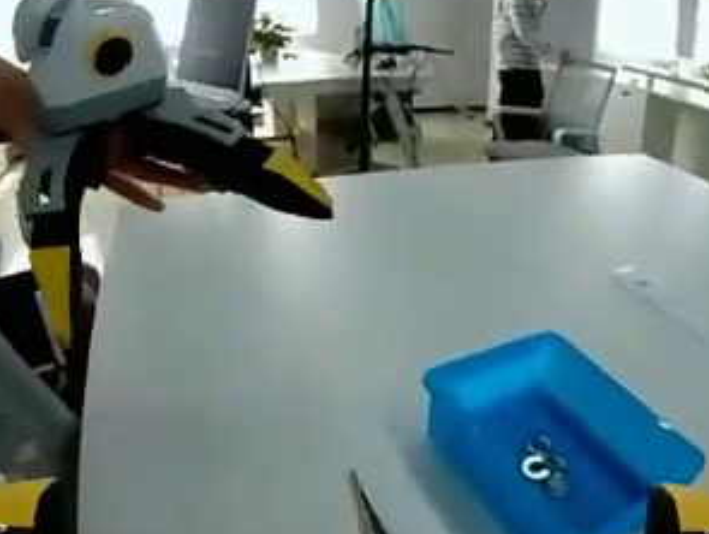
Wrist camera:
The camera sees the point at (479, 85) at a depth of 4.6 meters.
The point at (556, 80) is more remote from the camera than the point at (409, 171) by 1.6 meters.
The z-distance from the camera to the point at (323, 145) is 3.0 meters.
The camera is separated from the point at (652, 227) by 0.7 meters.
Of the point at (311, 70) and the point at (642, 198), the one sitting further away is the point at (311, 70).
